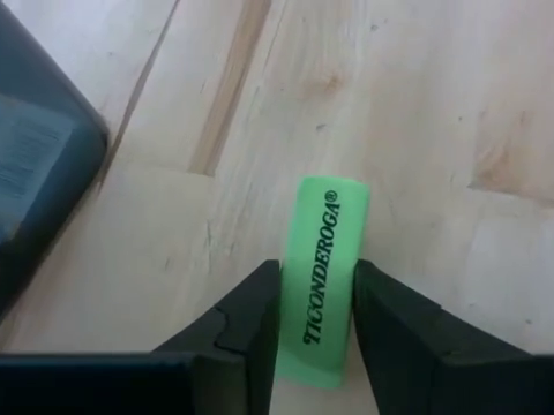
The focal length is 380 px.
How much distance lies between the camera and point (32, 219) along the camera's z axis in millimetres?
131

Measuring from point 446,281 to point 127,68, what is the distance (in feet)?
0.494

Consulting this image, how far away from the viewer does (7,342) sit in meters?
0.130

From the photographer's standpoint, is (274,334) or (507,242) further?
(507,242)

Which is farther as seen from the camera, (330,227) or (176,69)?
(176,69)

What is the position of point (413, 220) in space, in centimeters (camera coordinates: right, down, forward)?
(4.4, 0.4, 12.1)

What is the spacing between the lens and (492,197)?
0.389 feet

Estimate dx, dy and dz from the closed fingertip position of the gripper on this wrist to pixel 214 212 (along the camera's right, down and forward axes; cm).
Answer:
(-3.4, -1.8, 2.4)

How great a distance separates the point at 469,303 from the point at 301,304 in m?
0.052

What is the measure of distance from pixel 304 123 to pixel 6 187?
0.351ft

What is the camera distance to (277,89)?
0.476 feet

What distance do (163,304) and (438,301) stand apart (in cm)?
8.8

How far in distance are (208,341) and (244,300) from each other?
18 mm

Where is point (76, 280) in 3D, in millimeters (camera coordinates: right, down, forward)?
(-72, 26, 134)

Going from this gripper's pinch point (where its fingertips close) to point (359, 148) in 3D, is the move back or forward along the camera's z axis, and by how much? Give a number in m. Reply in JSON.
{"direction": "forward", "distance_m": 0.022}

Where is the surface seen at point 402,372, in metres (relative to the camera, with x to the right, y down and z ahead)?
(0.024, 0.032, 0.070)

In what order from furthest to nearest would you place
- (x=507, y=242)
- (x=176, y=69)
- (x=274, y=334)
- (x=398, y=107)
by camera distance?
(x=176, y=69)
(x=398, y=107)
(x=507, y=242)
(x=274, y=334)

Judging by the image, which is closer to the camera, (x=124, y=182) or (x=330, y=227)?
(x=330, y=227)

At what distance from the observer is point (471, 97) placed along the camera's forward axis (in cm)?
13.0

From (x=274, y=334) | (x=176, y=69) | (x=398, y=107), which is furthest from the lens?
(x=176, y=69)

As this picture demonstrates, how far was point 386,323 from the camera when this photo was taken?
7.7 centimetres

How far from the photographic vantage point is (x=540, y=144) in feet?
0.398

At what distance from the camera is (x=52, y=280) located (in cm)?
13.5

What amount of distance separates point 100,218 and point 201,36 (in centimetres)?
8.7

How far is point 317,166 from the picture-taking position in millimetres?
132

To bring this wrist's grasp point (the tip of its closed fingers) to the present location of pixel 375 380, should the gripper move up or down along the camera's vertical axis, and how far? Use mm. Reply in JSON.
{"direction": "down", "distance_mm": 20}

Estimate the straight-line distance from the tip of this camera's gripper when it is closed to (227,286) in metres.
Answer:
0.032
